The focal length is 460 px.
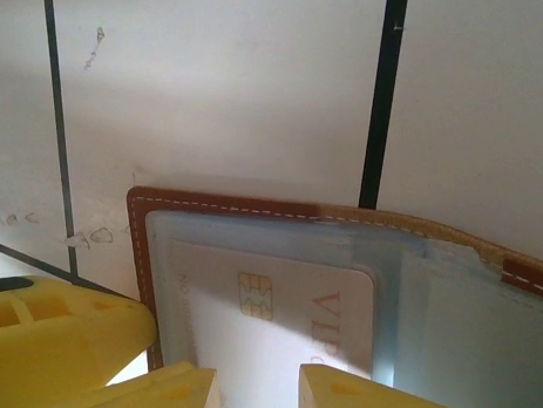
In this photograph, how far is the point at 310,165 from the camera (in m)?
0.11

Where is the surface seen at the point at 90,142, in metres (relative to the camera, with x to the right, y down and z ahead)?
(-0.055, -0.019, 0.139)

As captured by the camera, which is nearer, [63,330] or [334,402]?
[334,402]

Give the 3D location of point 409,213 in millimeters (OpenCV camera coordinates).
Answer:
(29, 2, 99)

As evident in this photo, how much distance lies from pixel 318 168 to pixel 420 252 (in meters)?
0.03

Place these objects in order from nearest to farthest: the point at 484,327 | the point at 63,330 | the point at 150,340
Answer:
the point at 484,327, the point at 63,330, the point at 150,340

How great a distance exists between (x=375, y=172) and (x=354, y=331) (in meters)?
0.04

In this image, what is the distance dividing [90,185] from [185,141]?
0.140 ft

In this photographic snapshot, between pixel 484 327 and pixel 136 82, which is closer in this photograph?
pixel 484 327

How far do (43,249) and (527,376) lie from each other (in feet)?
0.51

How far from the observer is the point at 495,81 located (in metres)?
0.09

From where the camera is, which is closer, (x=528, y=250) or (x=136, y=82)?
(x=528, y=250)

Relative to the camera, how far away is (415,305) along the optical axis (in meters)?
0.10

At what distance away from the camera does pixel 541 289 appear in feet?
0.29

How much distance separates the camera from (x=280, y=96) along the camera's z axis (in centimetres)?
10.5

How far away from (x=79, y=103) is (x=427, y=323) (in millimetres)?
113

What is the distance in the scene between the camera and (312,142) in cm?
10.5

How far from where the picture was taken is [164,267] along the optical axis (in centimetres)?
12.5

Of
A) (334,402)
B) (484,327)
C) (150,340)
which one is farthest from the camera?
(150,340)

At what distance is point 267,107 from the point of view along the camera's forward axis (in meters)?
0.11

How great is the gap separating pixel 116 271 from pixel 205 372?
76 millimetres

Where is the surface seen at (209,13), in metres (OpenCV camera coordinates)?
(-0.015, -0.044, 0.108)

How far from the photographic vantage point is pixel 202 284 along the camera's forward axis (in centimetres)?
11.9
